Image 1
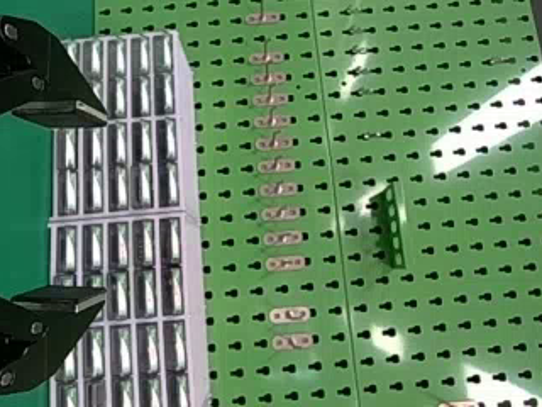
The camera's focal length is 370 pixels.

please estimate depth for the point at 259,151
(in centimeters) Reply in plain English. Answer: I'd say 76.6 centimeters.
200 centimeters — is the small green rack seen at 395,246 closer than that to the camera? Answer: yes
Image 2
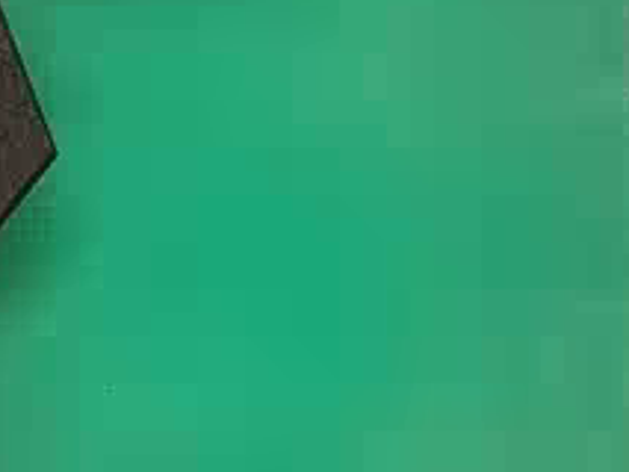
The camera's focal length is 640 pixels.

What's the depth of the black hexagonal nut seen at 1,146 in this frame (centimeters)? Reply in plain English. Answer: It's about 15.9 centimeters away.
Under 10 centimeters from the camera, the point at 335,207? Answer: no
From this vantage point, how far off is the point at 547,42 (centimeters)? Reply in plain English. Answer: That's 43.3 centimeters.
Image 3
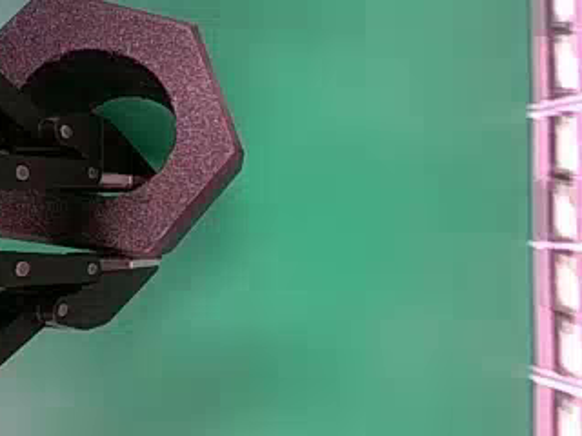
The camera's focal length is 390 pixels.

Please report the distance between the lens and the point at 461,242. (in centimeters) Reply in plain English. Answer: Looks like 37.0 centimeters.
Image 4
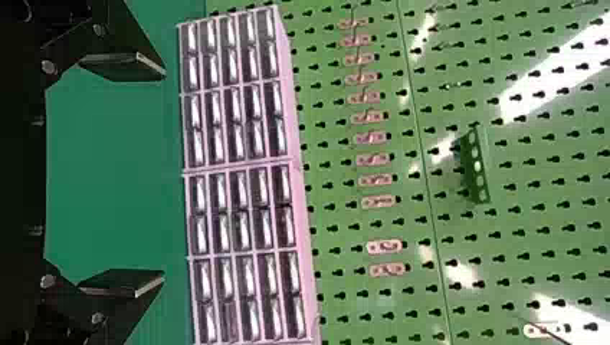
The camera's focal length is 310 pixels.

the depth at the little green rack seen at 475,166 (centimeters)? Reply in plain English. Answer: I'd say 64.8 centimeters.
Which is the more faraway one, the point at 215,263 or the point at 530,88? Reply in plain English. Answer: The point at 530,88, it's more distant.
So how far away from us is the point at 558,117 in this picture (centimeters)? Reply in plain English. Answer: The depth is 67.4 centimeters.
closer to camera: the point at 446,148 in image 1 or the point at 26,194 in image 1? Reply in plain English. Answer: The point at 26,194 in image 1 is closer to the camera.
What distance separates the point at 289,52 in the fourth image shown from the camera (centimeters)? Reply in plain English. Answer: 75.1 centimeters or so.
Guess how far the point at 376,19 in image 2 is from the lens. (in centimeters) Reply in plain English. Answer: Somewhere near 33.0 centimeters.
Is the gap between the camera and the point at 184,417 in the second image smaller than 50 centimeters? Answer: yes
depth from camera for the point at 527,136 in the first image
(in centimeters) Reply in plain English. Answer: Looks like 77.8 centimeters.
